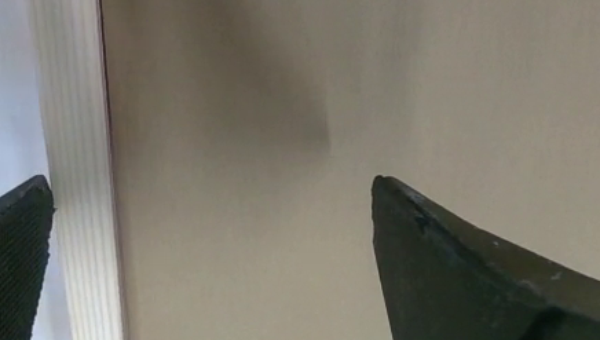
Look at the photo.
Q: Please determine how far apart the point at 569,83 and the point at 121,130 are. [mm] Roughly is fine. Digits only.
A: 135
Q: What is the distance between the camera and the point at 442,197? [mm] Roughly is fine. Digits only.
A: 202
Q: Which one's nearer, the point at 464,204 or the point at 121,130?
A: point at 121,130
Q: Estimate how far from the lens the point at 502,99 is. [mm] Roughly is fine. Digits only.
A: 188
Q: Can you measure the point at 442,197 to the point at 219,150? [mm] Roughly is fine. Digits only.
A: 76
